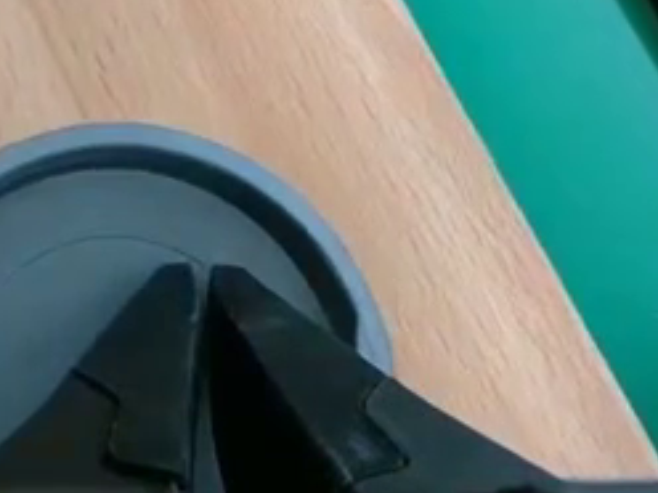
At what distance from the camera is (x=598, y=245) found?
36.5 cm

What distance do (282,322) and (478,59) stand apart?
0.296 metres

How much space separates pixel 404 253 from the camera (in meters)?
0.176

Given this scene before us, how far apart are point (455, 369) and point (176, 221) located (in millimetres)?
80

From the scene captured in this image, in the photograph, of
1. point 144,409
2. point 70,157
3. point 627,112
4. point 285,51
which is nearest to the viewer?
point 144,409

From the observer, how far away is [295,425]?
0.229 feet

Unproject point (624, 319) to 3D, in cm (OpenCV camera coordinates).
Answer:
(10.8, 2.6, 36.2)

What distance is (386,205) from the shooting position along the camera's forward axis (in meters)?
0.177

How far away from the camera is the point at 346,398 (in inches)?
2.91

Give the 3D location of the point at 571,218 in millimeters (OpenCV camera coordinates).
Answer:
(91, -12, 364)

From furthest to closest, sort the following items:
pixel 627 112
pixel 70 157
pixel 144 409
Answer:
pixel 627 112 → pixel 70 157 → pixel 144 409

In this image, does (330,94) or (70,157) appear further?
(330,94)

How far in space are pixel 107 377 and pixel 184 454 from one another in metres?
0.014

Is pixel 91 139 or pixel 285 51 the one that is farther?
pixel 285 51

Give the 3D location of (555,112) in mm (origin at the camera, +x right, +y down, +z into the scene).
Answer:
(89, -55, 373)

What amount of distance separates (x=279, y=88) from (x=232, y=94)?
0.033 ft

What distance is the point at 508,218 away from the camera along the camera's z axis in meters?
0.185

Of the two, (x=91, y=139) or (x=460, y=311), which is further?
(x=460, y=311)

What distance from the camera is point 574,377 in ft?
0.595

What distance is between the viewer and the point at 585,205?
368 millimetres

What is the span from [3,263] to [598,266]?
29.8cm

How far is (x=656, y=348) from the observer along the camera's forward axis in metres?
0.363

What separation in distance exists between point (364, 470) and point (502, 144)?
31.0 cm
